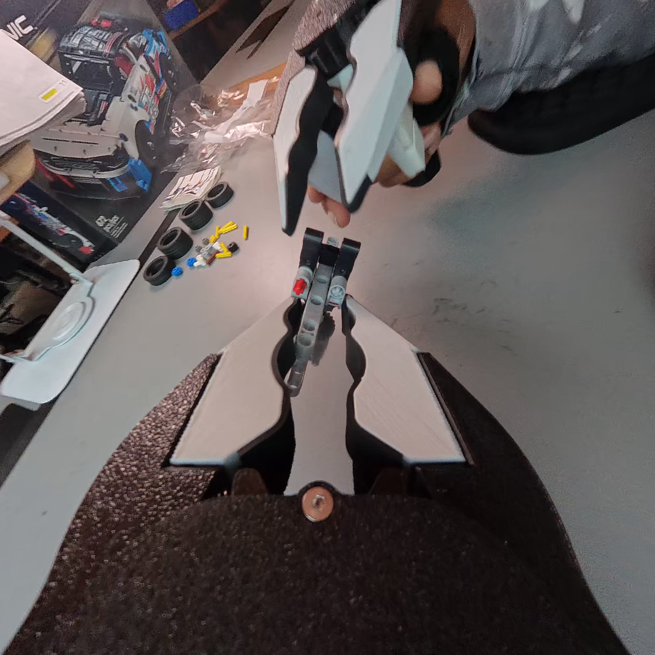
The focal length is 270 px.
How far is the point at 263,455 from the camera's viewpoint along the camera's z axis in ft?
0.220

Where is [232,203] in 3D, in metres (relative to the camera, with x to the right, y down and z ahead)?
(-0.139, -0.182, 0.403)

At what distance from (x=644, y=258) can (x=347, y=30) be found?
21.5 cm

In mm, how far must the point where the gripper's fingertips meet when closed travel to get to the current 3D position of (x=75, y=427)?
326

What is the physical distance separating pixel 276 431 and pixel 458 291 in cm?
17.9

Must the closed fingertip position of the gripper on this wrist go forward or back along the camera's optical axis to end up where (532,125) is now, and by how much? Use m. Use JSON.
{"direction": "forward", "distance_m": 0.076}

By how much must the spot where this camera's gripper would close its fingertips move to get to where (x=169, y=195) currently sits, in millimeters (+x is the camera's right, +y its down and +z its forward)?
(-282, -220, 336)

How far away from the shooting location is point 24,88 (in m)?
0.327

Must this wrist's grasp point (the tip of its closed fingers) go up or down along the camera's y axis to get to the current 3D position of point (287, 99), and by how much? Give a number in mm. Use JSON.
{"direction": "up", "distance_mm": 118}

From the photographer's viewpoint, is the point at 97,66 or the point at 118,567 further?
the point at 97,66

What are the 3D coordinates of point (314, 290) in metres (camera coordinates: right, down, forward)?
(-0.006, -0.017, 0.125)

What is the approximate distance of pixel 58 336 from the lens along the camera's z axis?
0.383m

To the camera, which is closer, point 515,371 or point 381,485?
point 381,485

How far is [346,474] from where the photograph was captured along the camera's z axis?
0.170 metres

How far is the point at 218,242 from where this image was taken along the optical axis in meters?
0.367

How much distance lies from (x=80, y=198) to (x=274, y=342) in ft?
1.794

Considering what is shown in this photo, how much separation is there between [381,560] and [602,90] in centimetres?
34.6

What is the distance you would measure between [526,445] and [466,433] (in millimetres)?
107

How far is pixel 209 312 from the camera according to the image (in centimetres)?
30.0

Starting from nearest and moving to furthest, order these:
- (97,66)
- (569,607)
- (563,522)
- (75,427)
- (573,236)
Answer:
1. (569,607)
2. (563,522)
3. (573,236)
4. (75,427)
5. (97,66)

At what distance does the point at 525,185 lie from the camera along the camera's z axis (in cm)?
22.4

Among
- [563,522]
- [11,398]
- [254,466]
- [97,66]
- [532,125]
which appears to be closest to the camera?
[254,466]

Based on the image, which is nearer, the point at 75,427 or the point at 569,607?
the point at 569,607

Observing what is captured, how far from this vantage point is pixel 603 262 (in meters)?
0.173

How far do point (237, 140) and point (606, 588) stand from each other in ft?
2.025

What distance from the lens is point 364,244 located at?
0.261 m

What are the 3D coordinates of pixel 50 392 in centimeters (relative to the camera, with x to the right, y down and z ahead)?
(-34.0, 8.0, 33.7)
